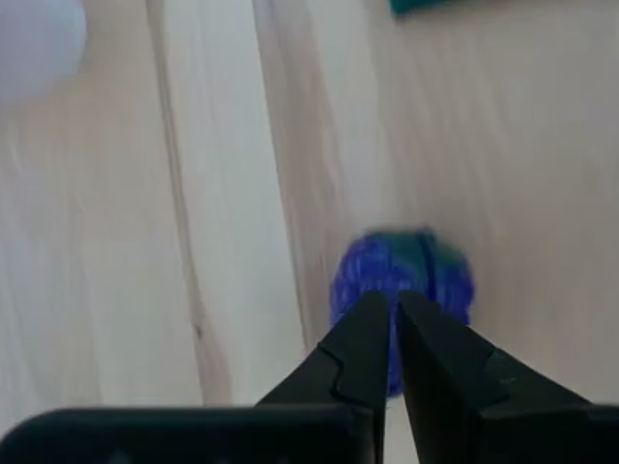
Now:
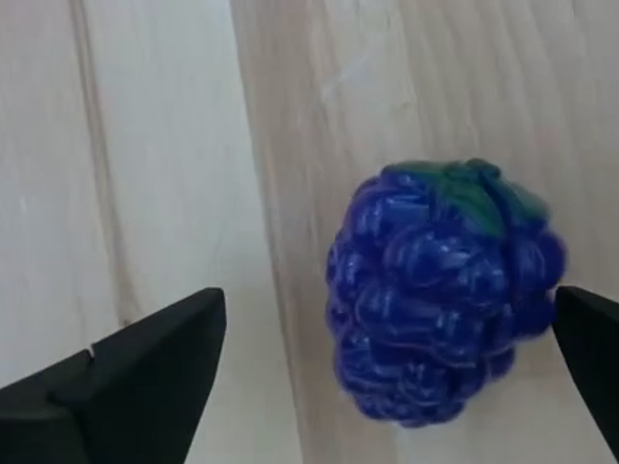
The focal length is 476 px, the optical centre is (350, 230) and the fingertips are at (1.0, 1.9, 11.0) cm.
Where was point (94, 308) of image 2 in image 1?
[176, 319]
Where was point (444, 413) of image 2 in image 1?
[396, 385]
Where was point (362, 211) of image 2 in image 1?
[349, 258]
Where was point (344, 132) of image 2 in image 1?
[346, 201]
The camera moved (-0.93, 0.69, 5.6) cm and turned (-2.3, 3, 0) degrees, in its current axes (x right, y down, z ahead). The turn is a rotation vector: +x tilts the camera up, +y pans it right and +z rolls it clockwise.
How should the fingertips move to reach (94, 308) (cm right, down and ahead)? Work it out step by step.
Match in image 1: (176, 319)
Lens distortion: small
With the camera's turn undone = (176, 319) rotated by (2.3, -3, 0) degrees = (148, 301)
Shift in x = 148 - 94 = 54 px
Pixels from centre = 148 - 350 = -202 px
Depth = (focal length * move right - pixels from centre * move ahead) / shift = (476 * (-0.93) - (-202) * 5.6) / 54 = (-442.68 - (-1131.2)) / 54 = 688.52 / 54 = 12.8 cm
Right of the camera = (x - centre x) * depth / focal length = (94 - 350) * 12.8 / 476 = -6.9 cm
Down from the camera = (y - centre y) * depth / focal length = (308 - 230) * 12.8 / 476 = 2.1 cm
Offset = (right, down, depth) - fingertips = (-6.9, 2.1, 12.8) - (1.0, 1.9, 11.0) = (-7.9, 0.2, 1.8) cm
Between the fingers? no
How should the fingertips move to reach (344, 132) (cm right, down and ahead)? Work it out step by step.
Match in image 1: (346, 201)
Lens distortion: small
With the camera's turn undone = (346, 201) rotated by (2.3, -3, 0) degrees = (321, 182)
Shift in y = 182 - 132 = 50 px
Pixels from centre = 182 - 230 = -48 px
Depth = (focal length * move down - pixels from centre * move ahead) / shift = (476 * 0.69 - (-48) * 5.6) / 50 = (328.44 - (-268.8)) / 50 = 597.24 / 50 = 11.9 cm
Right of the camera = (x - centre x) * depth / focal length = (344 - 350) * 11.9 / 476 = -0.2 cm
Down from the camera = (y - centre y) * depth / focal length = (132 - 230) * 11.9 / 476 = -2.5 cm
Offset = (right, down, depth) - fingertips = (-0.2, -2.5, 11.9) - (1.0, 1.9, 11.0) = (-1.2, -4.4, 0.9) cm
Between the fingers? no
